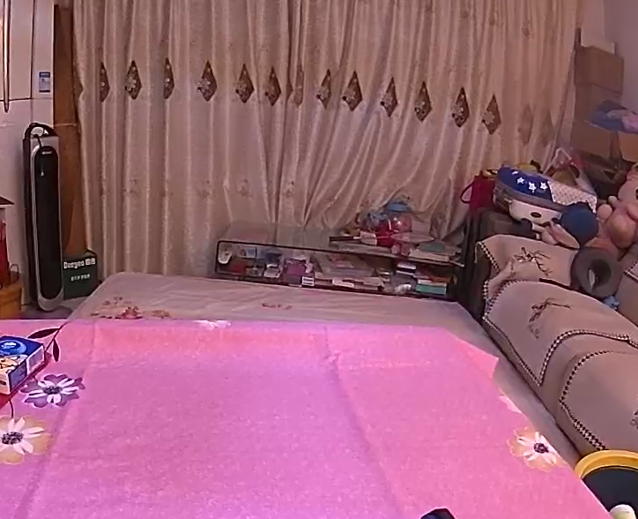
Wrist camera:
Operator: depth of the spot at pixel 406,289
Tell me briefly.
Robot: Close to 2.73m.
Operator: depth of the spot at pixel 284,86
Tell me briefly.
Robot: Close to 2.92m.
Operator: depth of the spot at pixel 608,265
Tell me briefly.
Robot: Close to 2.22m.
